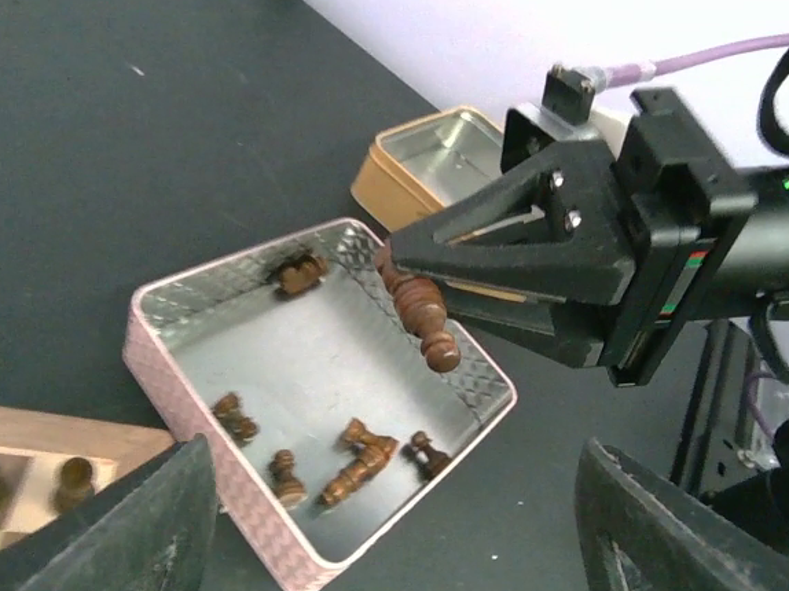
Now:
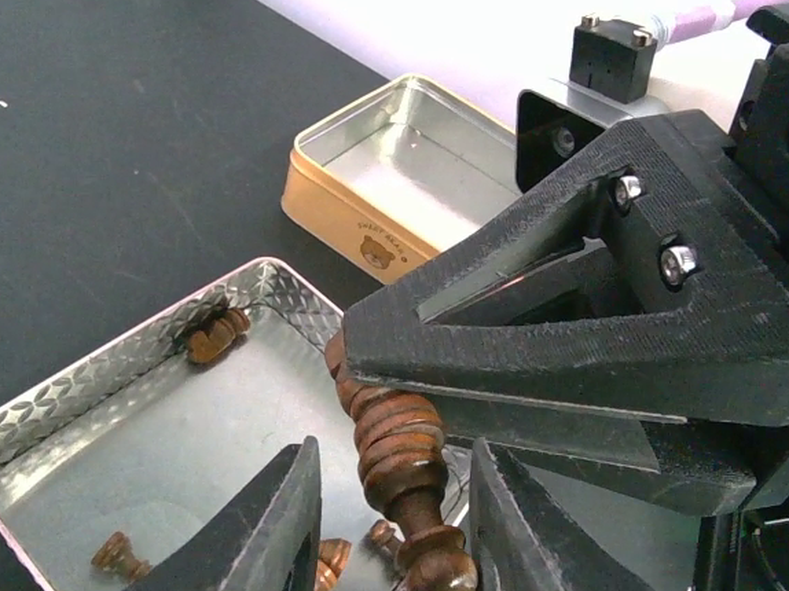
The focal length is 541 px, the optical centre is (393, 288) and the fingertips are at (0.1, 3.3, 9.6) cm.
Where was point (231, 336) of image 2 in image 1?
[313, 277]
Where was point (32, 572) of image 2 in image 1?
[189, 392]
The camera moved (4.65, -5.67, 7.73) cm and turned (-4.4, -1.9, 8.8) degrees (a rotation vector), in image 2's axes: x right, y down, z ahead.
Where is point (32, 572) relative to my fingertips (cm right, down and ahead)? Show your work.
Same point in image 1: (189, 392)
Lens distortion: small
Corrected for the turn = (189, 392) rotated by (4.4, 1.9, -8.8) degrees = (226, 376)
Disparity in y = 376 − 572 = -196 px
Pixels from centre = 376 − 288 = 88 px
Depth = (focal length × move down − pixels from centre × move ahead) / disparity = (541 × (-5.67) − 88 × 7.73) / (-196) = (-3067.47 − 680.24) / (-196) = -3747.71 / (-196) = 19.1 cm
Right of the camera ≈ -13.0 cm
Down from the camera ≈ 10.2 cm
From the fingertips = (right, down, depth) − fingertips = (-13.0, 10.2, 19.1) − (0.1, 3.3, 9.6) = (-13.1, 6.9, 9.5) cm
Between the fingers? no
